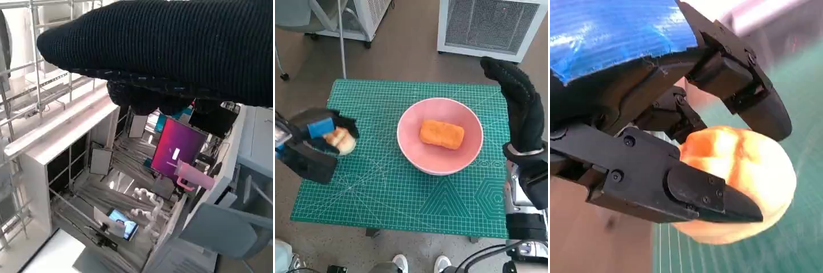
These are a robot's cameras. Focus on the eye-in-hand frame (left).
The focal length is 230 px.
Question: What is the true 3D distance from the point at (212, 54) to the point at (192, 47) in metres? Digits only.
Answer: 0.006

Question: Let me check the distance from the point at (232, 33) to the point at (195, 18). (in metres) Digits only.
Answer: 0.012

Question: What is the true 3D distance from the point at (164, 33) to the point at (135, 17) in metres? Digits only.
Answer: 0.012

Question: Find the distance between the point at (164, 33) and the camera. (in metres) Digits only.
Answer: 0.069

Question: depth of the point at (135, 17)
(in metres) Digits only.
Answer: 0.073

